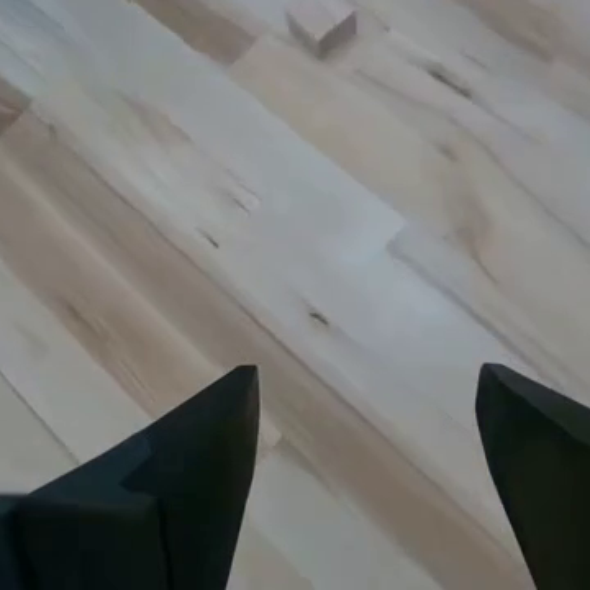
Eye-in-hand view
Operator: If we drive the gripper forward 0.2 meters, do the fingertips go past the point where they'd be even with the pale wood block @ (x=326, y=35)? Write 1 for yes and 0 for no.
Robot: 0
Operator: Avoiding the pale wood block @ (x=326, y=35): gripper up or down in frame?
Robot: down
